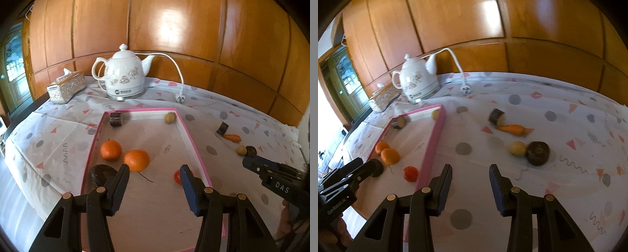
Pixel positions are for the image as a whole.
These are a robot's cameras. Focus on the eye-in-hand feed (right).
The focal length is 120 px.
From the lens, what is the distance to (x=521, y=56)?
12.52 inches

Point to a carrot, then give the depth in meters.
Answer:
(512,129), 0.213 meters

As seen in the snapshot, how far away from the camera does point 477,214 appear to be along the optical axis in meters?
0.134

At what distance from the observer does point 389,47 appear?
0.440 metres

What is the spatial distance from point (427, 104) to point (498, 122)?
0.796 ft

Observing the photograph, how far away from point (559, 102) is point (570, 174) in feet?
0.594

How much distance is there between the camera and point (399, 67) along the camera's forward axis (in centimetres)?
55.1

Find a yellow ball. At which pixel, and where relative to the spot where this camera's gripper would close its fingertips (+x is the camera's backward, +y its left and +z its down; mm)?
(518,148), offset (-49, -76, -15)

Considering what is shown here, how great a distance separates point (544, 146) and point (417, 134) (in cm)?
27.3

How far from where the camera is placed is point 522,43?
27.9 centimetres

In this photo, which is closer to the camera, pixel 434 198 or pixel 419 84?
pixel 434 198

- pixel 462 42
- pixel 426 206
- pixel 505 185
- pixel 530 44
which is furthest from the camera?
pixel 462 42

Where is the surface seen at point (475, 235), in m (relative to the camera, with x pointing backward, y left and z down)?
(-0.113, -0.006, 0.130)

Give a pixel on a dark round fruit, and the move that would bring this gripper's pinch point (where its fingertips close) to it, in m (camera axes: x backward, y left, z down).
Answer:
(537,153), offset (-0.032, -0.103, -0.008)

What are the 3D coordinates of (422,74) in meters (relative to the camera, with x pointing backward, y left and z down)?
(-0.359, 0.169, -0.216)

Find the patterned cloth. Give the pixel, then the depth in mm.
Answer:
(560, 108), 230 mm

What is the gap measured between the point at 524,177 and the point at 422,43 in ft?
2.020

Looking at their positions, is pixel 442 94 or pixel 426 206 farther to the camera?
pixel 442 94

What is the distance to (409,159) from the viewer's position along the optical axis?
0.726 ft

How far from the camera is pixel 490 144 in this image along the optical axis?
212 mm

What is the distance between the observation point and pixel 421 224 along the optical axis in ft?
0.148
